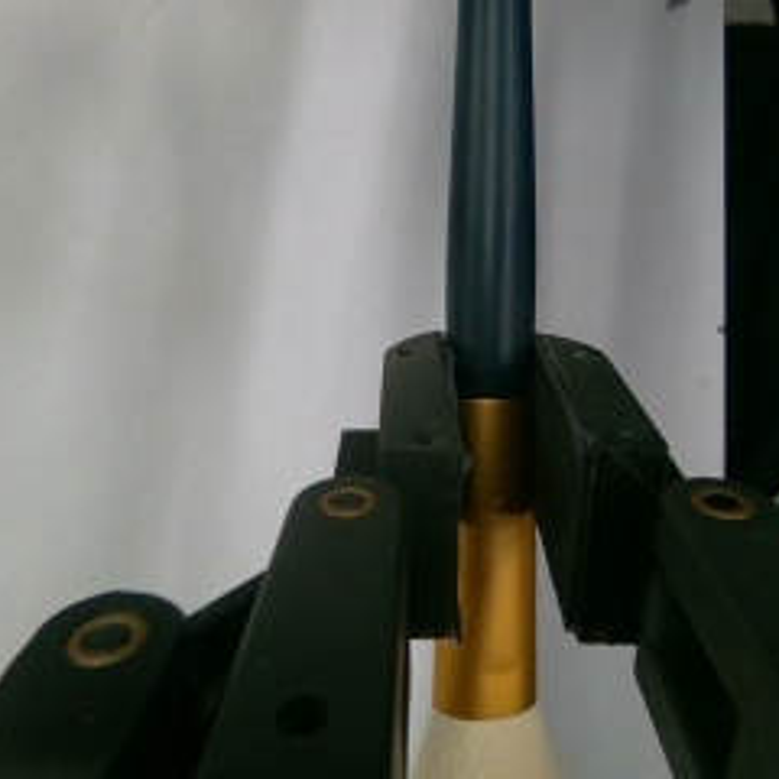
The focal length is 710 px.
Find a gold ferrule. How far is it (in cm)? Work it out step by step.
Position in the image: (482, 670)
Edge pixels: (485, 400), (485, 718)
Size in the image = 718 - 400 = 318 px
Actual size ≈ 4.1 cm
Distance from the camera = focal length * actual size / size in the image = 710 * 4.1 / 318 = 9.2 cm
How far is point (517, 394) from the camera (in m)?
0.089
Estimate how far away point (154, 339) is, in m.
0.210
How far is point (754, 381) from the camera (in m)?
0.234
